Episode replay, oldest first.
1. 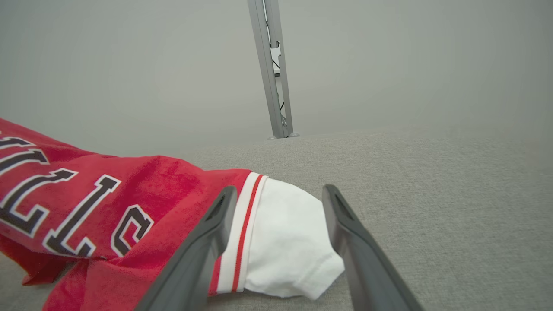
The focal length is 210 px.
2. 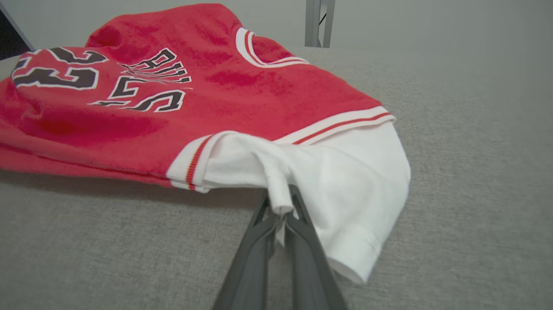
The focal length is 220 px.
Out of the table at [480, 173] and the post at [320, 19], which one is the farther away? That would be the post.
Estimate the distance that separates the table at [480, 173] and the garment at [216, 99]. I get 7.2 inches.
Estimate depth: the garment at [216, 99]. It's roughly 6.5 inches from the lens.
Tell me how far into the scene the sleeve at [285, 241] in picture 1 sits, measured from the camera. 6.1 inches, roughly.
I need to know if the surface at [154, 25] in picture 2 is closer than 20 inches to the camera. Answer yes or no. Yes
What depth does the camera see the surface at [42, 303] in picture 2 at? Around 3.7 inches.
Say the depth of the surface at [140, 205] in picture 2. That's 4.8 inches.
